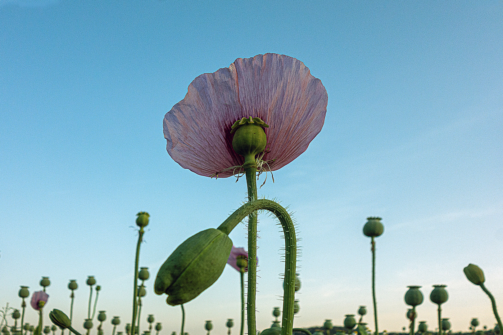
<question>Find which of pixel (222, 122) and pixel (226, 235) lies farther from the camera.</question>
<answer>pixel (222, 122)</answer>
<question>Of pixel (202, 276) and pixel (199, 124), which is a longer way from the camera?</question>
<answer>pixel (199, 124)</answer>
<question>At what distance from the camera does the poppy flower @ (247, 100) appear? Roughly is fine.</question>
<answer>approx. 25 centimeters</answer>
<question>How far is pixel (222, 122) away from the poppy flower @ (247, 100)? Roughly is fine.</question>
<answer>approx. 2 centimeters</answer>
